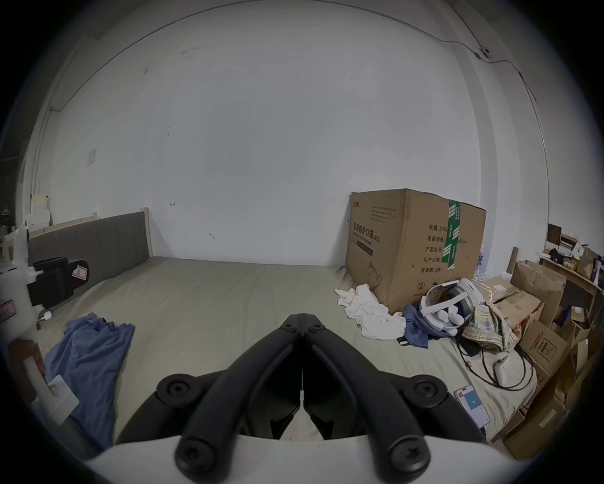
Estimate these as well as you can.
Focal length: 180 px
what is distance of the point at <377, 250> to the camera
Somewhere near 0.73 metres.
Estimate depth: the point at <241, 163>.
About 1.03 metres from the camera.
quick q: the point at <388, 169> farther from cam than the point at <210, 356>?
Yes.
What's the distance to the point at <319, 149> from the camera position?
1.04 metres.
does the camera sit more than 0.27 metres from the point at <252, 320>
Yes.
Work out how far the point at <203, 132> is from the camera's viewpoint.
Close to 0.96 metres.
